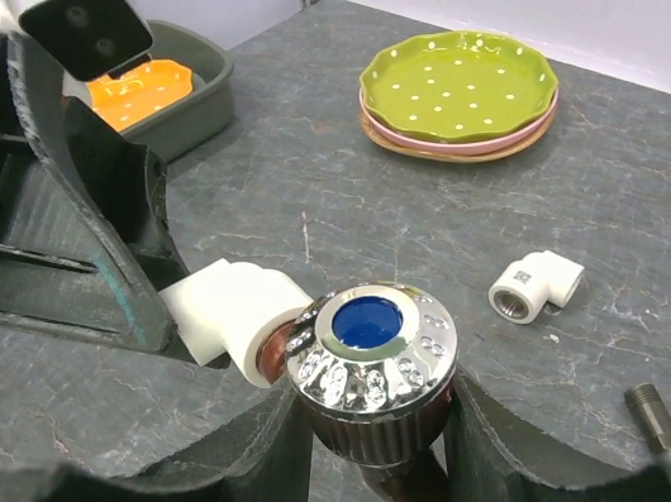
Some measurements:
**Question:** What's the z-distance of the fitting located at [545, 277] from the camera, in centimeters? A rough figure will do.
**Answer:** 35 cm

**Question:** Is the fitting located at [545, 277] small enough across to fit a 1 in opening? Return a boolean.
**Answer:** false

